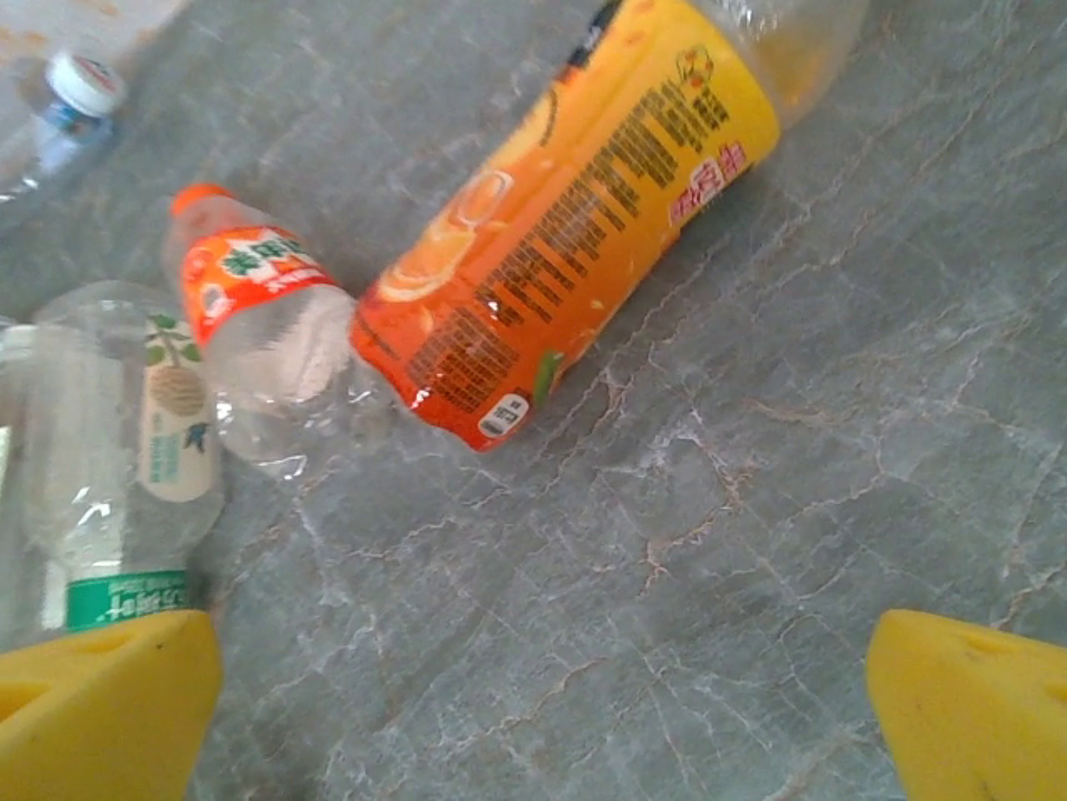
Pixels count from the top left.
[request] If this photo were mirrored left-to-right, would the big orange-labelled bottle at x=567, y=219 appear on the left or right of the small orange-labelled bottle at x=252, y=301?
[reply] left
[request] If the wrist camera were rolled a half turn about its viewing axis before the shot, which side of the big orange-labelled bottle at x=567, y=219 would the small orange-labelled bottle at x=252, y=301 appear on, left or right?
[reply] right
